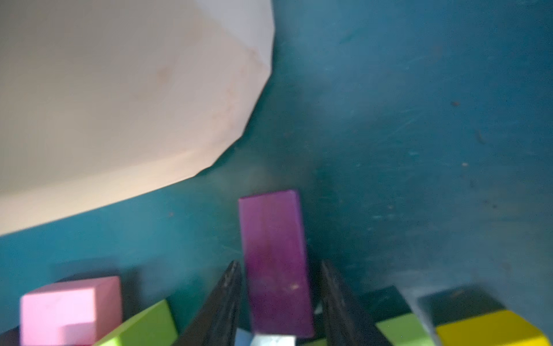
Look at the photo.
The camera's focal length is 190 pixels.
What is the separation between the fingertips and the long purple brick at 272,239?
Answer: Close to 0.020 m.
